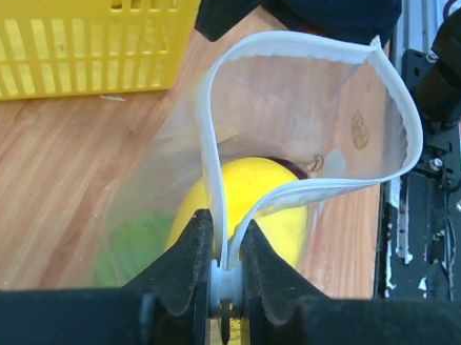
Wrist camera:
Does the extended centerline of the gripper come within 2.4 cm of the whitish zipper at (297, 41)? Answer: No.
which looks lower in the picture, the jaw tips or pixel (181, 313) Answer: Pixel (181, 313).
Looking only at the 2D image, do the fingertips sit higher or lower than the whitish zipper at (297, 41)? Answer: Lower.
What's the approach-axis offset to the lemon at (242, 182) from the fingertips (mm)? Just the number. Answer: 46
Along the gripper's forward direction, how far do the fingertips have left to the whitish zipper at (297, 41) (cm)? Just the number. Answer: 9.9
